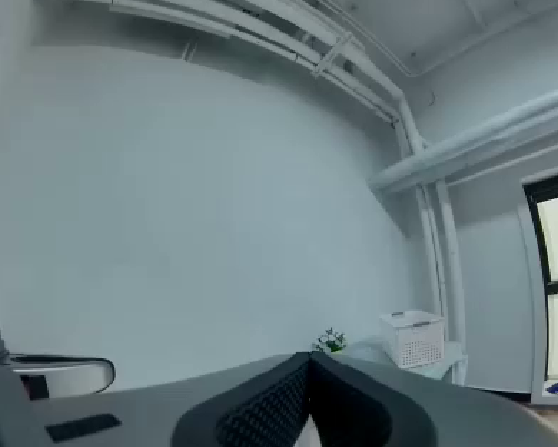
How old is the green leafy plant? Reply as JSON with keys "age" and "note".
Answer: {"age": null, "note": "can't tell from the photo"}
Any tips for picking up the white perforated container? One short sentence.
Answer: Grip it by the rim or handles and keep it level so nothing inside spills.
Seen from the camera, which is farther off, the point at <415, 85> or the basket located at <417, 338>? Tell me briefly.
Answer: That would be the point at <415, 85>.
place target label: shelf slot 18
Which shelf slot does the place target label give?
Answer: Slot 18
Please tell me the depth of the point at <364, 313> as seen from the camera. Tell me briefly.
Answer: I'd say 1.42 m.
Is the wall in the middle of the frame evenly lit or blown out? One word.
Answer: Even
